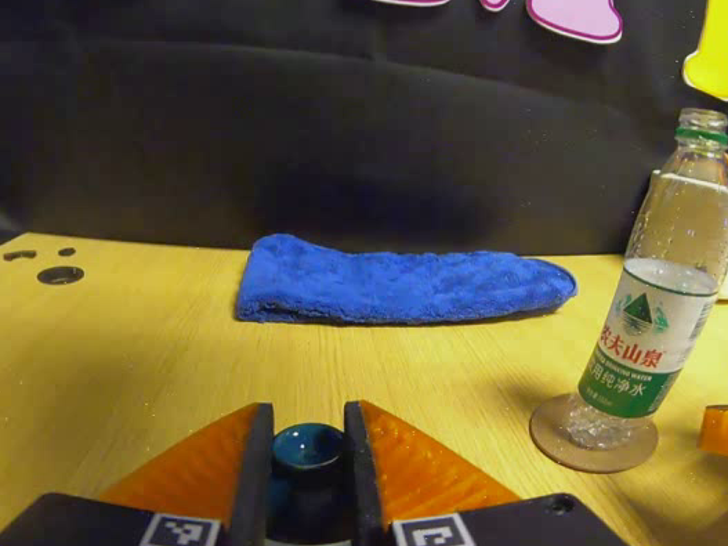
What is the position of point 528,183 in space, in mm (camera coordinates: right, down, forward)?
(205, -116, 501)

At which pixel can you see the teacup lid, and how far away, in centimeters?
(304, 473), 12.1 centimeters

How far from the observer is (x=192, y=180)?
45.4 centimetres

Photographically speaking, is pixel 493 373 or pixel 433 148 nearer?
pixel 493 373

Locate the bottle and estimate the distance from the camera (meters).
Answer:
(658, 306), 0.188 meters

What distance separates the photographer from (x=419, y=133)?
444mm

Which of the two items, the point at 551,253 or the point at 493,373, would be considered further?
the point at 551,253

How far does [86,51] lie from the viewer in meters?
0.328

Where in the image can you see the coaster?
(590,459)

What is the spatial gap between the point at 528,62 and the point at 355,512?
48.3 cm

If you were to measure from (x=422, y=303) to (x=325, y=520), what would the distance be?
1.006 feet

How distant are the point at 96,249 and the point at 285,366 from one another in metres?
0.357

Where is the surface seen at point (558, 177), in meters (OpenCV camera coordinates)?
(0.249, -0.124, 0.503)

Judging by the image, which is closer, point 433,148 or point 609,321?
point 609,321

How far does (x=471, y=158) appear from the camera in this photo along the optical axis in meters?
0.470

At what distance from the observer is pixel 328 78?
1.293ft

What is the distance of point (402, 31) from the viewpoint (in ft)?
1.220

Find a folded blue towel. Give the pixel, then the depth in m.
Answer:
(398, 279), 0.462 m

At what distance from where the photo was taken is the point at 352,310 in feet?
1.279

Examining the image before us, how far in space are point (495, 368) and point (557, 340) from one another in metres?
0.081

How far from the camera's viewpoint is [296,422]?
0.261 m
